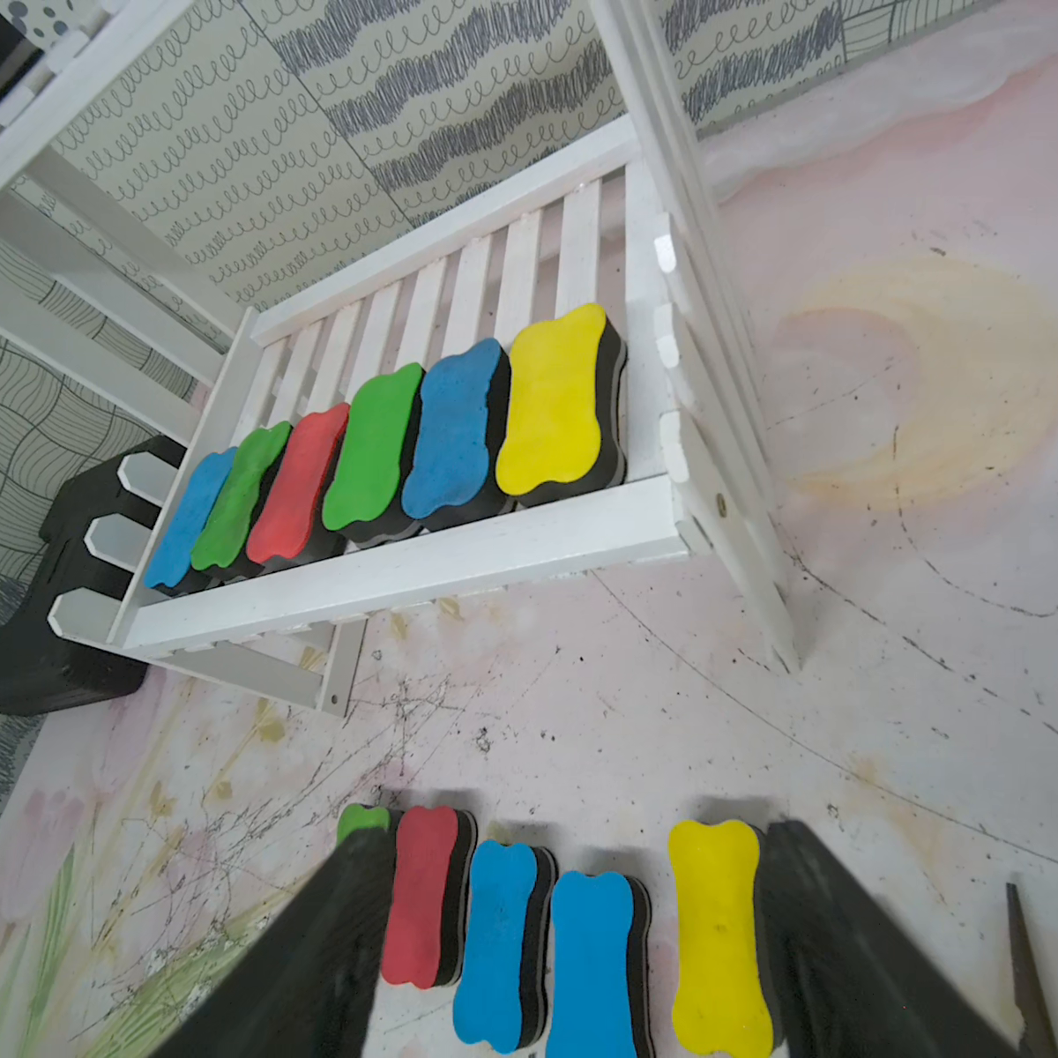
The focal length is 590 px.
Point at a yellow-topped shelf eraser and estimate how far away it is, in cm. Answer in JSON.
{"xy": [562, 457], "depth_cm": 18.5}
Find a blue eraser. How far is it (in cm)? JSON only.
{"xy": [498, 1001], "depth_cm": 24.9}
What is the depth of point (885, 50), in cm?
44.4
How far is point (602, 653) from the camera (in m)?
0.32
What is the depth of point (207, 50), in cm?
49.7
